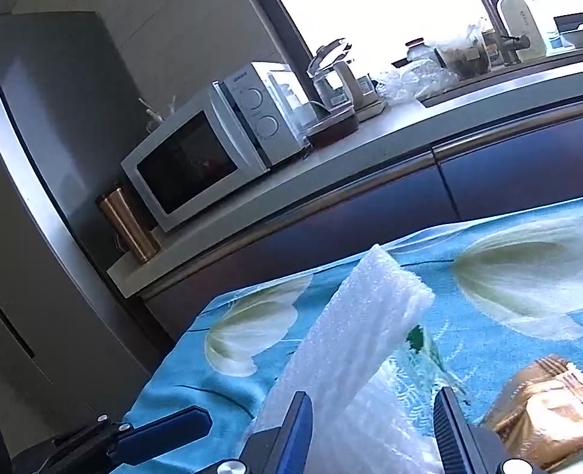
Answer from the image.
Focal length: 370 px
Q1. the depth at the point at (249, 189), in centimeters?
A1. 80.8 centimeters

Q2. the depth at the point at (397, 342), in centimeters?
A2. 12.8 centimeters

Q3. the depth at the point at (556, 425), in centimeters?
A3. 9.1 centimeters

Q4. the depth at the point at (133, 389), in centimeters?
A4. 87.5 centimeters

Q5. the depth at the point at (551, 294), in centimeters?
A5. 20.1 centimeters

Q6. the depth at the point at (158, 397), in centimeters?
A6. 38.8 centimeters

